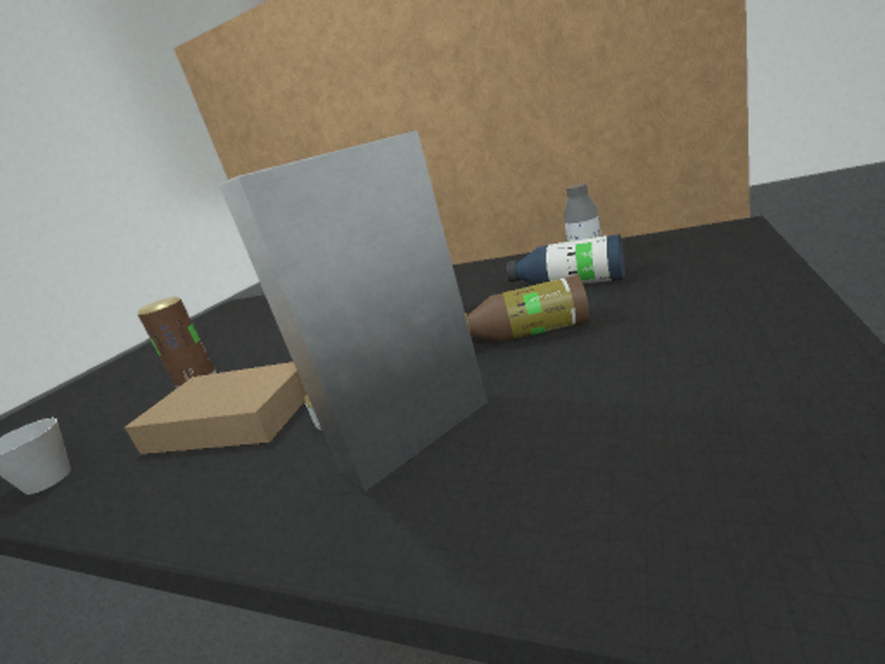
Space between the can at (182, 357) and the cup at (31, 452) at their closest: 126 millimeters
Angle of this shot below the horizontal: 21 degrees
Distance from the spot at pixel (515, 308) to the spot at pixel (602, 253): 173 millimeters
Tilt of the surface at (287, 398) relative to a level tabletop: 90 degrees
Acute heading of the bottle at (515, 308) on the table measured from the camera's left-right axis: 0 degrees
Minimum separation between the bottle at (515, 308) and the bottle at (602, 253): 75 millimeters
